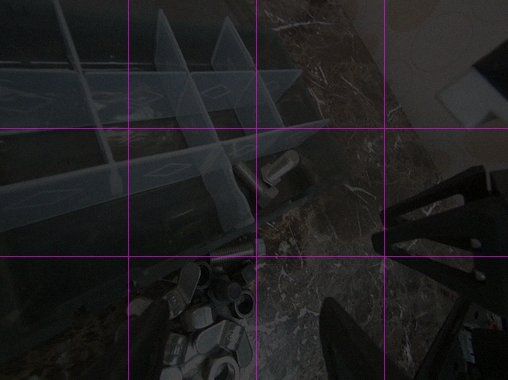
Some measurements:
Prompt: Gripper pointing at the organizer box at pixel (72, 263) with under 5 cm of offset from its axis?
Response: no

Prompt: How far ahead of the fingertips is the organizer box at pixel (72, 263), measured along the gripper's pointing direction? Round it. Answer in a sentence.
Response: The organizer box at pixel (72, 263) is 5 cm ahead.

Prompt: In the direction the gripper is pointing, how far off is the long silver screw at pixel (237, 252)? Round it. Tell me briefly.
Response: Something like 8 cm.

